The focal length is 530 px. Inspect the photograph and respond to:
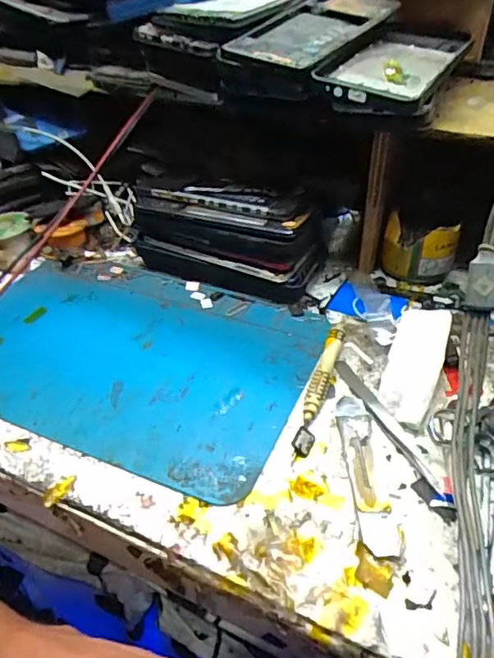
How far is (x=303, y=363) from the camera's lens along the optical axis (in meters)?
0.408

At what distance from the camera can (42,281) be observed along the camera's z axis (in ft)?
1.699

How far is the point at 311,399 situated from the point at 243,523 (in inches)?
3.94

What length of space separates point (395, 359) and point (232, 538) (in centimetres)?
17.8

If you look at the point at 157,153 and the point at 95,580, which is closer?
the point at 95,580

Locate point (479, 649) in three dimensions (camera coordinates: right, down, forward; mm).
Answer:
(108, 149, 244)

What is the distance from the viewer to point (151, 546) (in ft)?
0.981

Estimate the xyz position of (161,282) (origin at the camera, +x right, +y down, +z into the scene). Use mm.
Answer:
(-83, -45, 508)

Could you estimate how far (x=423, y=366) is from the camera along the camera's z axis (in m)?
0.372

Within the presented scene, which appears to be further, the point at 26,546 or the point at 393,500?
the point at 26,546

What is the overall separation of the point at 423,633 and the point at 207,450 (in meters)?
0.159

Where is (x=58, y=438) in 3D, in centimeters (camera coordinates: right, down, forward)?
(-12.9, 7.5, 35.9)

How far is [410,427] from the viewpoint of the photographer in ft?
1.162

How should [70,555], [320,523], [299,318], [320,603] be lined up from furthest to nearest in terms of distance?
1. [299,318]
2. [70,555]
3. [320,523]
4. [320,603]

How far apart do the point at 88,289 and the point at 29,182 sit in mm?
181

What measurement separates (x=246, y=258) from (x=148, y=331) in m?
0.105

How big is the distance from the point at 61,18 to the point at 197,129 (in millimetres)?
194

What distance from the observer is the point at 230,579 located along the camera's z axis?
0.921ft

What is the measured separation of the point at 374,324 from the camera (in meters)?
0.439

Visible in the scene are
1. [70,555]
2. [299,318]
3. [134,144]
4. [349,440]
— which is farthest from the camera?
[134,144]

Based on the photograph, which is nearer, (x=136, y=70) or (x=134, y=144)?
(x=136, y=70)

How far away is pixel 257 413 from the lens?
0.368 metres

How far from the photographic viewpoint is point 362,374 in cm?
40.2
